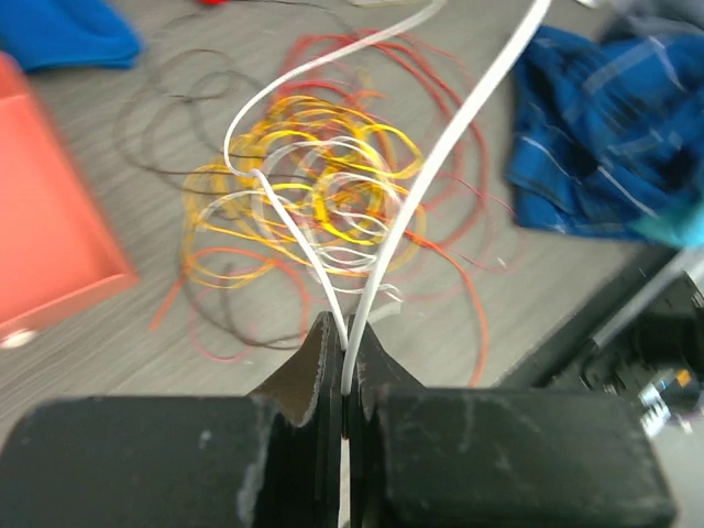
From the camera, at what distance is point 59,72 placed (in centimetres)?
38.3

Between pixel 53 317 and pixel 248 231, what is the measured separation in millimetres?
170

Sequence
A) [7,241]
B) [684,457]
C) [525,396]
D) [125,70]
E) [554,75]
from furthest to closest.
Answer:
[684,457] > [554,75] > [125,70] > [7,241] > [525,396]

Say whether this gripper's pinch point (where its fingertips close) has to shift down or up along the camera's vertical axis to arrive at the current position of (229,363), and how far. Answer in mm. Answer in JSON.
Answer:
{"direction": "down", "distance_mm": 70}

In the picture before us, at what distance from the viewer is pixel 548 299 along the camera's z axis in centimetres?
48.3

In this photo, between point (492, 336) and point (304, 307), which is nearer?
point (304, 307)

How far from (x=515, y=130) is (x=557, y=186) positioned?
79mm

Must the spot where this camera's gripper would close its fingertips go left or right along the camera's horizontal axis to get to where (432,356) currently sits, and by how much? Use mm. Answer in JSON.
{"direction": "right", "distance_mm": 85}

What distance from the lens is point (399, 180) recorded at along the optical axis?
0.449m

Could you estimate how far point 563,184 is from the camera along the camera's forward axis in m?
0.486

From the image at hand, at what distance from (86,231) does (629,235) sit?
0.583 m

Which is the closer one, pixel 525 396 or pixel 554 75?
pixel 525 396

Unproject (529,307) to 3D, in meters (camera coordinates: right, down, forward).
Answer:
(0.195, 0.046, 0.477)

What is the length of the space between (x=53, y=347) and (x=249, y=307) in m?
0.163

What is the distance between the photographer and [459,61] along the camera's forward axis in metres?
0.490

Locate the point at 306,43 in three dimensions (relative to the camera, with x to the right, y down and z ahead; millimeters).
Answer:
(-48, -231, 446)

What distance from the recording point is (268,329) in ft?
1.324

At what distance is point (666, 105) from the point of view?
1.351ft

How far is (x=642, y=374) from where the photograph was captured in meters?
0.494

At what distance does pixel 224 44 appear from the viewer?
424 millimetres

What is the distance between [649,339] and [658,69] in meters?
0.282

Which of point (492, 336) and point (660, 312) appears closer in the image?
point (492, 336)

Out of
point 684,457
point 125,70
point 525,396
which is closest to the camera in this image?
point 525,396

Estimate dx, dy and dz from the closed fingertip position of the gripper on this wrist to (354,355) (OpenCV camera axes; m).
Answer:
(0.004, 0.002, -0.051)

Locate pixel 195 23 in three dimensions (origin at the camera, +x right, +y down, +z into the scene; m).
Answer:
(-0.154, -0.237, 0.418)

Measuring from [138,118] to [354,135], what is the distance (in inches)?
8.07

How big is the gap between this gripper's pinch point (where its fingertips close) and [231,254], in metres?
0.277
